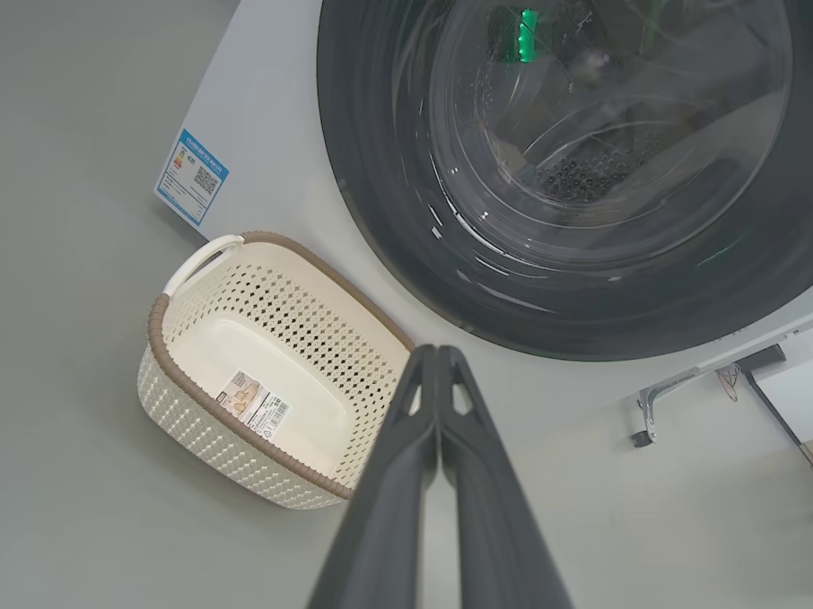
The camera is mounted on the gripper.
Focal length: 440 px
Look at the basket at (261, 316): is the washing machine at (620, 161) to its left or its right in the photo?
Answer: right
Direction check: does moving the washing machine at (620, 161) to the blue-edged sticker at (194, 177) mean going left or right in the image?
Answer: left
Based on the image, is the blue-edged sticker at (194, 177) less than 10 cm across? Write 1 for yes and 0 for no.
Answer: 1
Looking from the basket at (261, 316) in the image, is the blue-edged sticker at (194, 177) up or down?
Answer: up
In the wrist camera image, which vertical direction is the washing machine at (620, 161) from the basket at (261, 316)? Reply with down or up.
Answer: up
